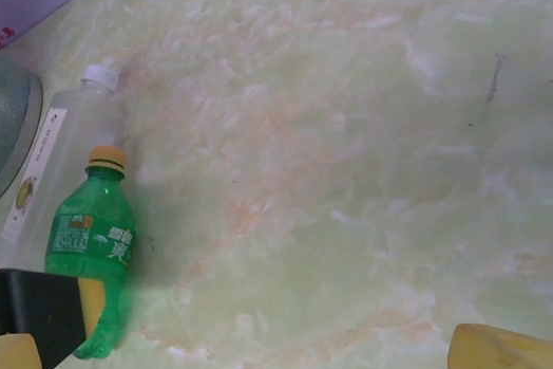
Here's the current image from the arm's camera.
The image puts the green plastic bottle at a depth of 0.294 meters.
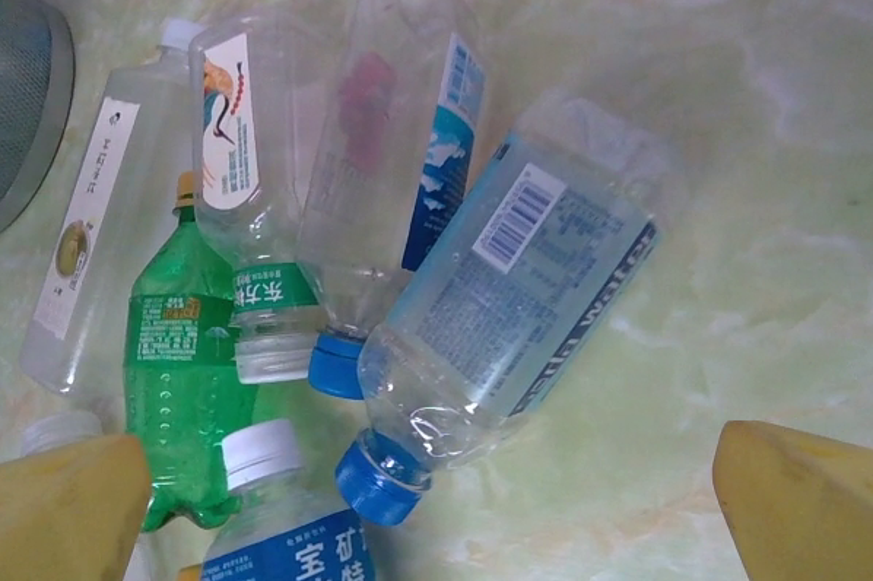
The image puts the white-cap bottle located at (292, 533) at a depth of 0.202 meters.
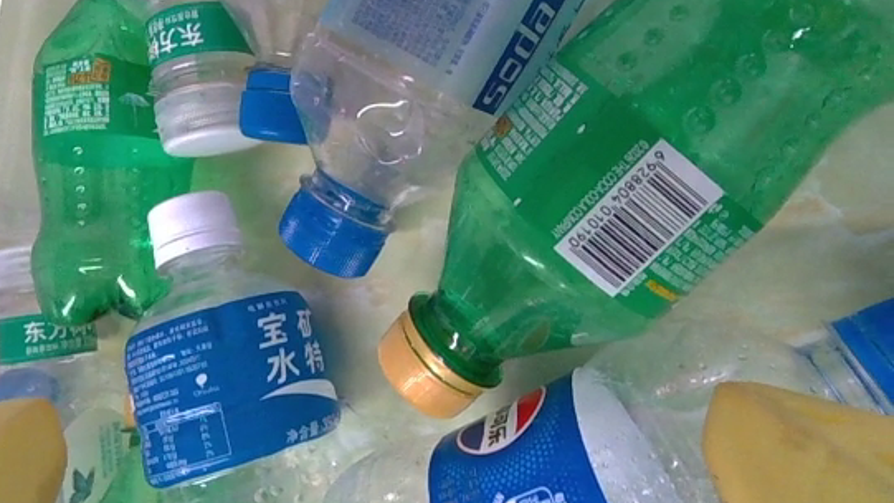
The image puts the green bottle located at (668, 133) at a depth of 0.127 meters.
